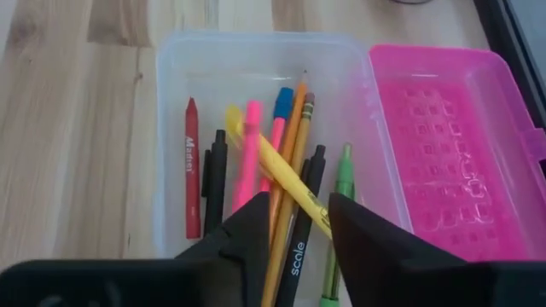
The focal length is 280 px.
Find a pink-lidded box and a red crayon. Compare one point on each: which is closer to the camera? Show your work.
Pink-lidded box: at (469, 143), depth ≈ 22.8 cm
Red crayon: at (192, 122), depth ≈ 17.9 cm
Comparison: 17.9 < 22.8
Answer: red crayon
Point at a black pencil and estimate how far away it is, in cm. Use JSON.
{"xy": [302, 224], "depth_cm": 16.7}
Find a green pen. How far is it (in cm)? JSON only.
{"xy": [345, 173], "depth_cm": 18.3}
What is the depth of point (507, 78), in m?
0.224
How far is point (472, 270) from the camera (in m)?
0.039
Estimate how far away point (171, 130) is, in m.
0.180
